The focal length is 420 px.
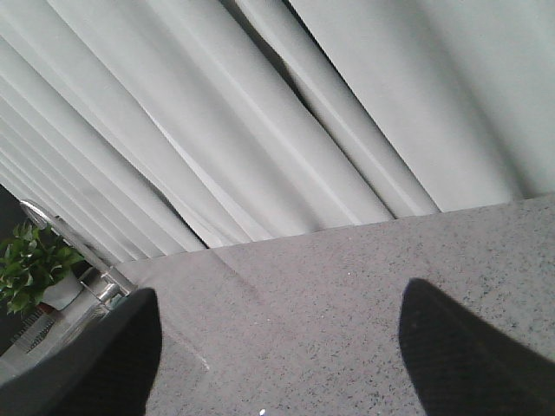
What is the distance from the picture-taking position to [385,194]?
23.78 inches

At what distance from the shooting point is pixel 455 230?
0.509m

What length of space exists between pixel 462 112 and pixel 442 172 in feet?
0.255

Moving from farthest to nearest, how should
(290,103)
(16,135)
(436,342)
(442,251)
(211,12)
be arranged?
(16,135) → (290,103) → (211,12) → (442,251) → (436,342)

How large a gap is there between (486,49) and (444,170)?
0.460 ft

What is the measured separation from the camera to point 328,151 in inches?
23.64

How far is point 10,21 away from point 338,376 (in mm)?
831

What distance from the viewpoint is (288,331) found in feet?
1.869

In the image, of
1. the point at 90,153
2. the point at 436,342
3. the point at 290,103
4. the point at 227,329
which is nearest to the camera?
the point at 436,342

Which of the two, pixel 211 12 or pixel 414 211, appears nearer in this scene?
pixel 211 12

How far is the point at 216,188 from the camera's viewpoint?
2.726ft

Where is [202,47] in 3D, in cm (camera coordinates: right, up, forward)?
(-10.4, 20.3, 56.8)

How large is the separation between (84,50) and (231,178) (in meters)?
0.349

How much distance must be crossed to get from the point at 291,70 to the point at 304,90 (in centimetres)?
3.4

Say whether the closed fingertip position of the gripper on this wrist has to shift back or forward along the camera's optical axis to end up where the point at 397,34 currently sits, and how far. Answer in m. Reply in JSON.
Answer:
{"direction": "forward", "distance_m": 0.310}

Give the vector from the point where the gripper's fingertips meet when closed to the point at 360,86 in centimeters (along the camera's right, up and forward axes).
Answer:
(8.8, 15.8, 35.7)

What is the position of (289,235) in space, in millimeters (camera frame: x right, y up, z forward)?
(16, -69, 811)

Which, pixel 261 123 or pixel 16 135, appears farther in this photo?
pixel 16 135

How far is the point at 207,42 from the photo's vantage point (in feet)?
1.830

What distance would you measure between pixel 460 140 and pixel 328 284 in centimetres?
25.9

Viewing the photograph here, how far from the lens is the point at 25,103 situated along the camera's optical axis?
105.1cm

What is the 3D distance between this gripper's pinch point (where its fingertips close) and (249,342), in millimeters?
526

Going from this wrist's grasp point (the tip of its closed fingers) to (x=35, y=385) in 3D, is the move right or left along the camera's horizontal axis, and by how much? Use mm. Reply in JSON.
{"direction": "left", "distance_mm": 41}

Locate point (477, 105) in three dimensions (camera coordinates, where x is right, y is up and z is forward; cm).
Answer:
(21.2, 10.1, 46.1)

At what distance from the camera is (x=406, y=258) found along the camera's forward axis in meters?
0.528

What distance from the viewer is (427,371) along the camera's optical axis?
9.9cm
